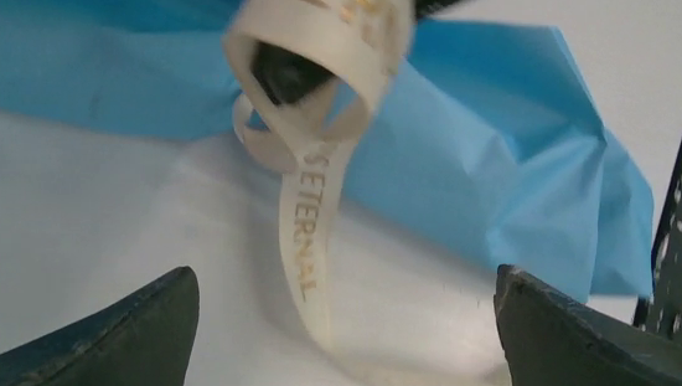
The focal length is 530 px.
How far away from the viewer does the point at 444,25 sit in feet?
0.77

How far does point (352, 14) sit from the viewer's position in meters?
0.09

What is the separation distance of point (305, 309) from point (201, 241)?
5.9 cm

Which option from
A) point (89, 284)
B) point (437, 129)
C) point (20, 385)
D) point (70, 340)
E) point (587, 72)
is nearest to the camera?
point (20, 385)

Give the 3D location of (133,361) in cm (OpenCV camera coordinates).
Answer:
(-4.1, 3.3, 10.3)

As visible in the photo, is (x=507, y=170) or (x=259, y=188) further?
(x=259, y=188)

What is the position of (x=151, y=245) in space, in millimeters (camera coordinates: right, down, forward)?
(-89, 25, 251)

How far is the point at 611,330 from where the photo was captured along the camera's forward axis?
0.10m

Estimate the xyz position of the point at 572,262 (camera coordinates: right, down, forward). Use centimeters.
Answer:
(10.5, 3.1, 23.7)

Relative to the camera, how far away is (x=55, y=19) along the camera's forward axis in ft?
0.67

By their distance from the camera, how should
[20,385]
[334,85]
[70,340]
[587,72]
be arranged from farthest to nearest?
[587,72] > [334,85] > [70,340] > [20,385]

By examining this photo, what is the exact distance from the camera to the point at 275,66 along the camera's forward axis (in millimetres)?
106

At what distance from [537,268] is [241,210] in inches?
5.60

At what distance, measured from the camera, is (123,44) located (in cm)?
21.1

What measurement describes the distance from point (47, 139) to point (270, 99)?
0.625ft

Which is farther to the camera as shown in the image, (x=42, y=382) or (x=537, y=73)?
(x=537, y=73)

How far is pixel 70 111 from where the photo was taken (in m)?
0.22

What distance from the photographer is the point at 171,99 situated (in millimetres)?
220

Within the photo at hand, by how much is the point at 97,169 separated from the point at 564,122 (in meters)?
0.22

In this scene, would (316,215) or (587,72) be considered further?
(587,72)

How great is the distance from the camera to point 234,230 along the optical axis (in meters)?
0.26

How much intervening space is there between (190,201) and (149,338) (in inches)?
6.02

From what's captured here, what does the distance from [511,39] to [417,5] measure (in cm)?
13.0
